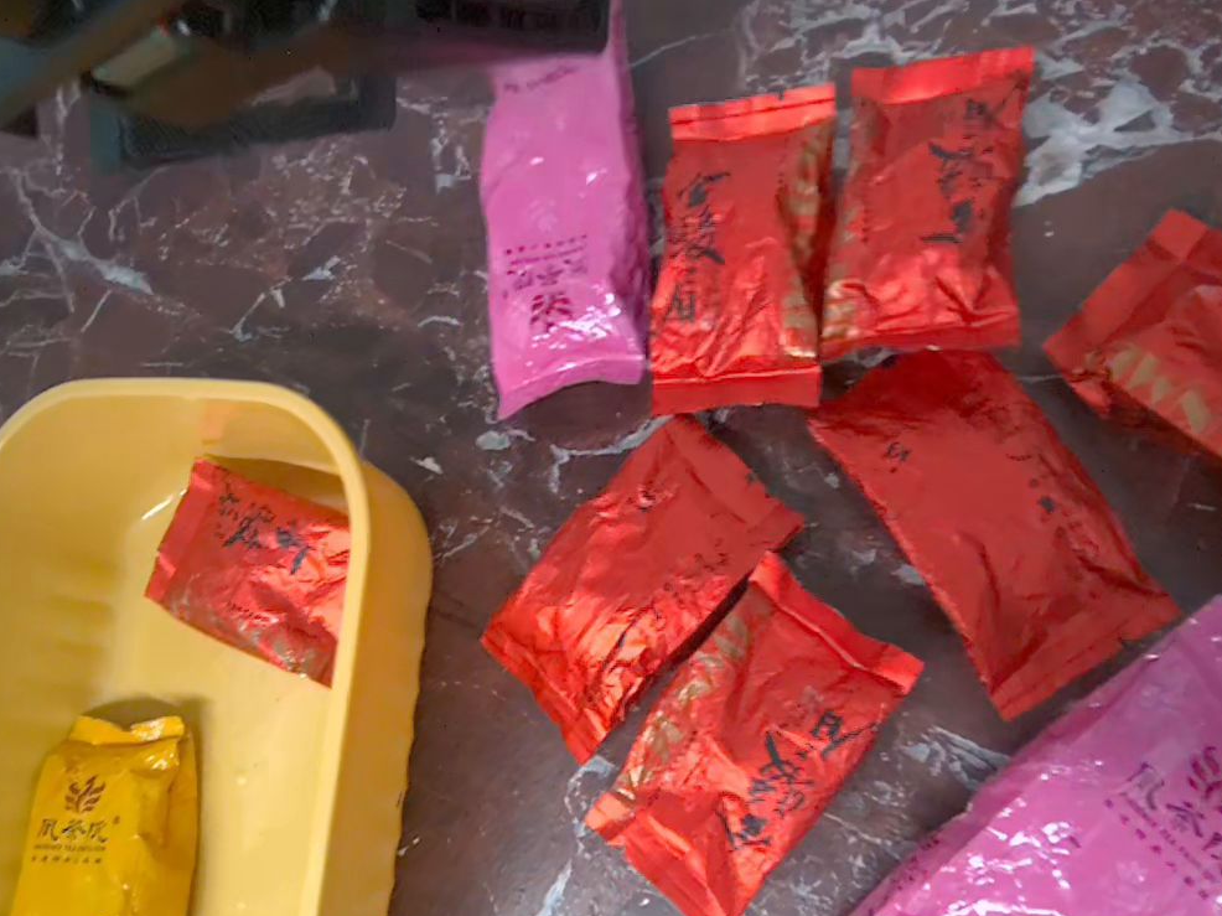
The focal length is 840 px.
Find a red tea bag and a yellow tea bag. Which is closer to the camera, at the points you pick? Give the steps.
Red tea bag: at (770, 714), depth: about 23.7 cm
Yellow tea bag: at (109, 848), depth: about 29.0 cm
Compare the depths: 23.7 < 29.0
Closer: red tea bag
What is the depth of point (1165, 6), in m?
0.260
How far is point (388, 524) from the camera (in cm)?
26.0
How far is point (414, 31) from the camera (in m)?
0.135
